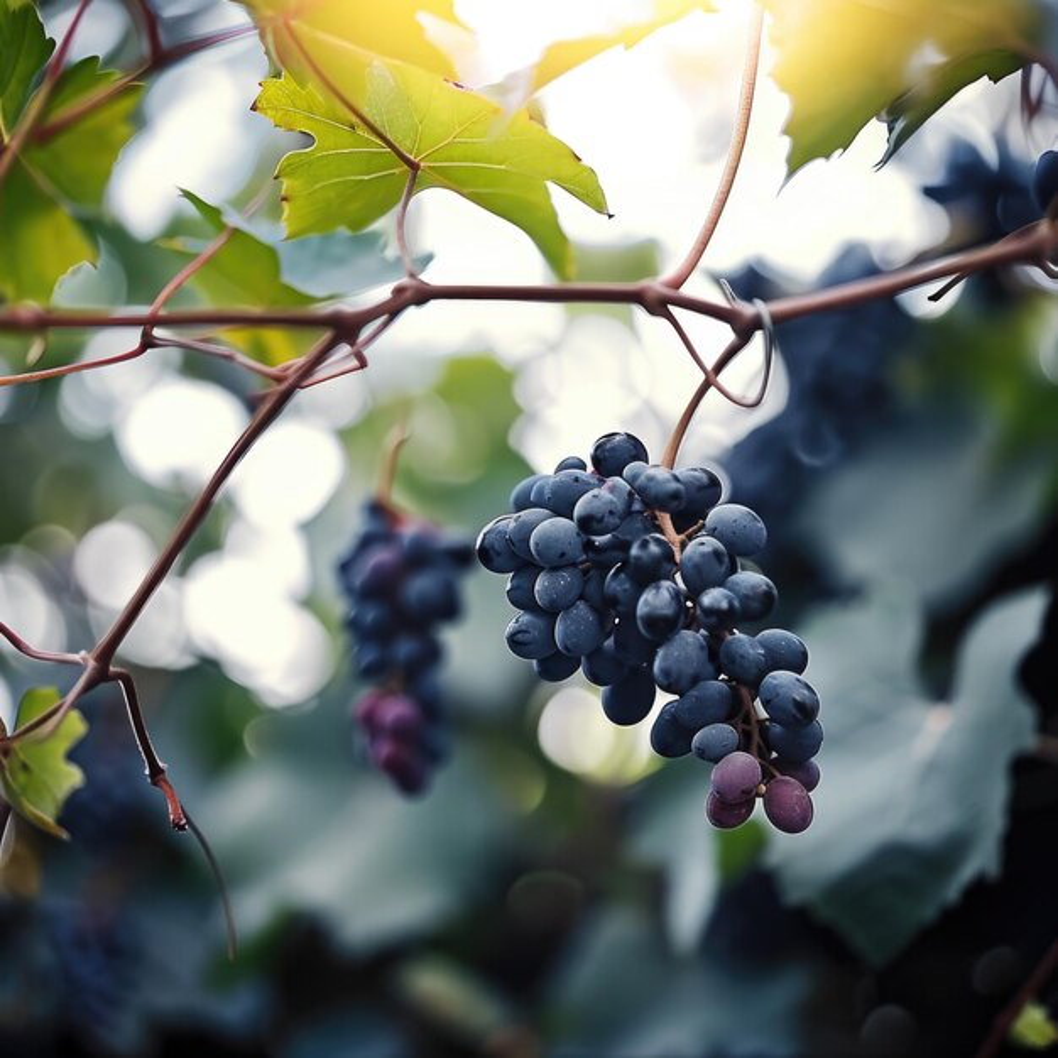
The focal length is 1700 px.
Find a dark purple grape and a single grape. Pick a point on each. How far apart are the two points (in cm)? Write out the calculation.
Dark purple grape: at (681, 663), depth: about 45.9 cm
Single grape: at (737, 529), depth: about 47.2 cm
Difference across the image: about 4.0 cm
Depth difference = 47.2 - 45.9 = 1.3 cm
Total distance = sqrt(difference across the image^2 + depth difference^2) = sqrt(4.0^2 + 1.3^2) = 4.2 cm
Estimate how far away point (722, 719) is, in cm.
46.5
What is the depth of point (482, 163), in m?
0.577
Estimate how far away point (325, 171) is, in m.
0.587
